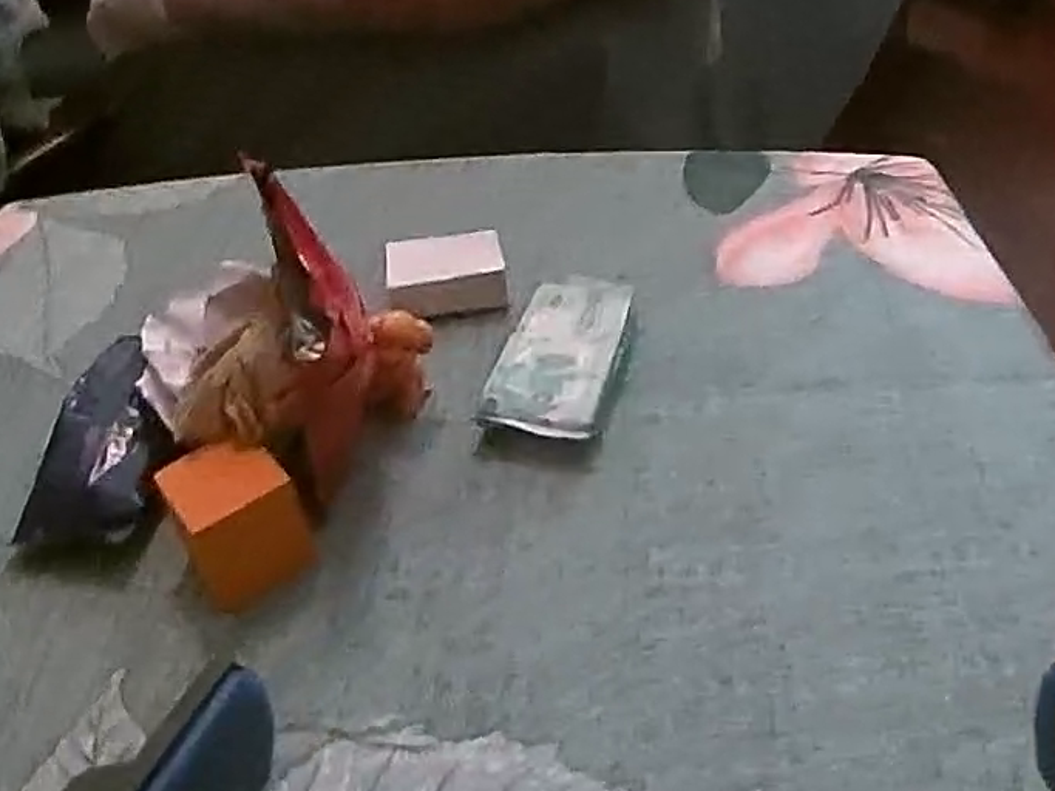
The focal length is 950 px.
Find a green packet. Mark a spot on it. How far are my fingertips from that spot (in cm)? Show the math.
Where the fingertips would meet: at (666, 656), depth: about 12.9 cm
Green packet: at (558, 357), depth: about 33.9 cm
Ahead = object depth - fingertip depth = 33.9 - 12.9 = 21.0 cm
Right of the fingertips: about -3.7 cm
Down from the fingertips: about -5.0 cm
Straight-line distance = sqrt(ahead^2 + right^2 + down^2) = sqrt(21.0^2 + (-3.7)^2 + (-5.0)^2) = 21.9 cm
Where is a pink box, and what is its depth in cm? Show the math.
Pixel: (445, 271)
Edges: (383, 285), (506, 269)
Apparent span = sqrt((506 - 383)^2 + (285 - 269)^2) = 124 px
Actual span: about 5.0 cm
Distance = focal length * actual span / apparent span = 950 * 5.0 / 124 = 38.3 cm
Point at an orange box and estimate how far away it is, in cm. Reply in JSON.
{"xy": [238, 529], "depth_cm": 25.1}
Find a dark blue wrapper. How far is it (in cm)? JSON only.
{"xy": [101, 451], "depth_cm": 29.2}
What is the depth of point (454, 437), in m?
0.325
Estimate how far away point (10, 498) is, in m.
0.297
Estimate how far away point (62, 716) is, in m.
0.227
